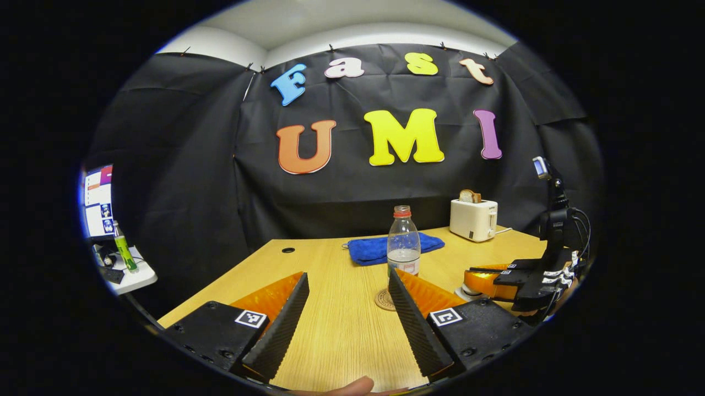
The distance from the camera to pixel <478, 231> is 48 cm.
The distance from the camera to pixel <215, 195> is 60 cm.
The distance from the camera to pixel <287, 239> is 72 cm.
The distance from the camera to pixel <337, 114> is 72 cm.
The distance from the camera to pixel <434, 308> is 8 cm.
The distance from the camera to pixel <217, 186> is 61 cm.
